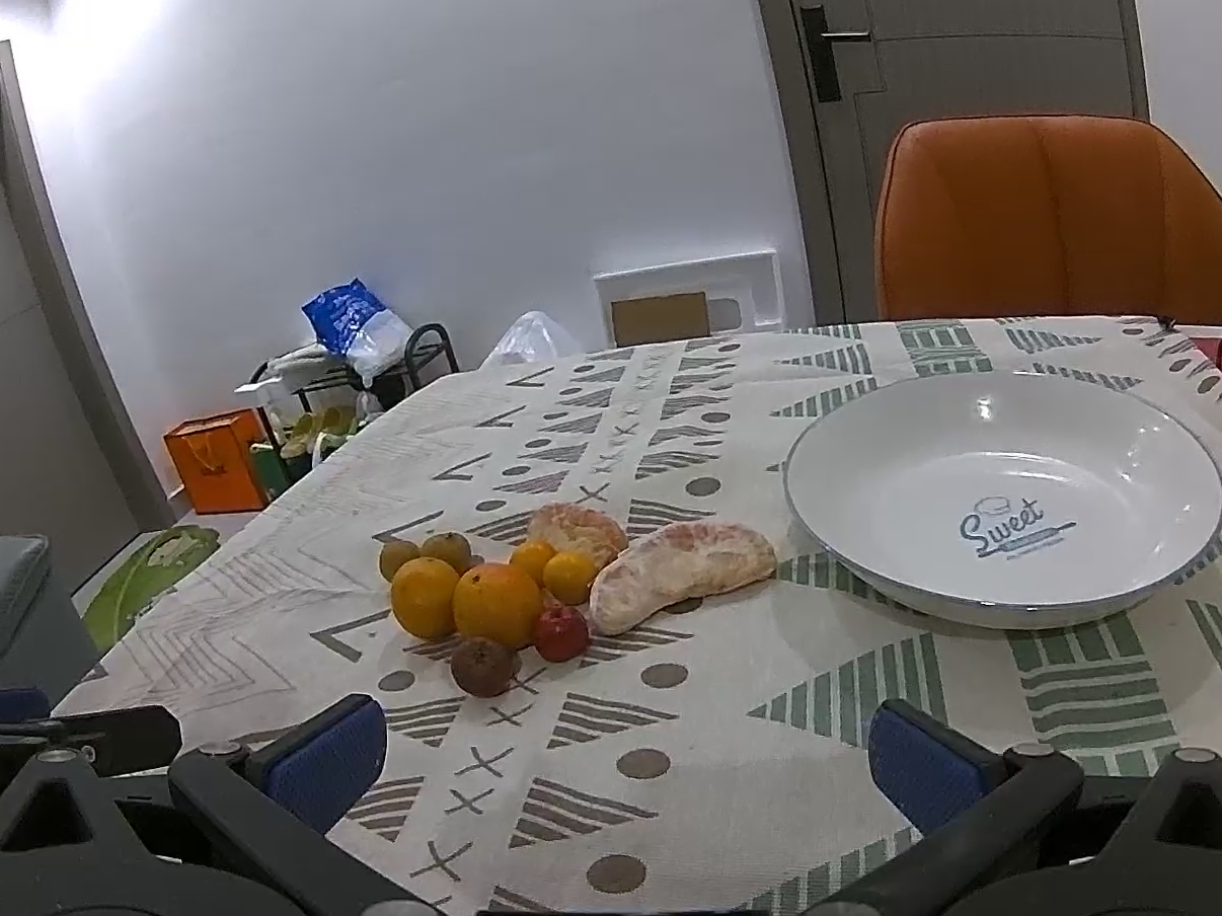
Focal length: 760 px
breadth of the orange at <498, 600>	3.9 cm
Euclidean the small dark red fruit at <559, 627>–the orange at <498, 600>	3.0 cm
